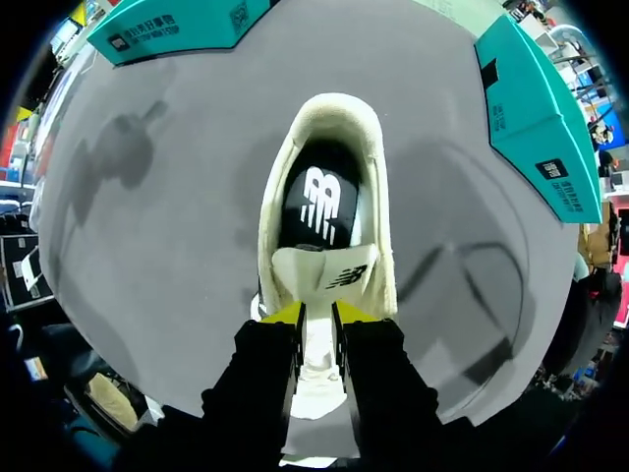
The vector from the black-heeled foam insole located at (320,203) to the surface at (200,316) has a length of 0.188 m.
The vector from the surface at (493,255) to the surface at (474,243) has a length of 0.052 m.
The vector from the surface at (457,288) to the surface at (387,207) has a length of 0.187 m.
The vector from the surface at (384,239) to the surface at (377,124) has a length of 0.062 m.
The camera sees the surface at (384,239) at a depth of 0.112 m.
Between the surface at (474,243) and the black-heeled foam insole located at (320,203), the one lying at greater depth is the surface at (474,243).
The picture puts the surface at (377,124) at a depth of 0.094 m.
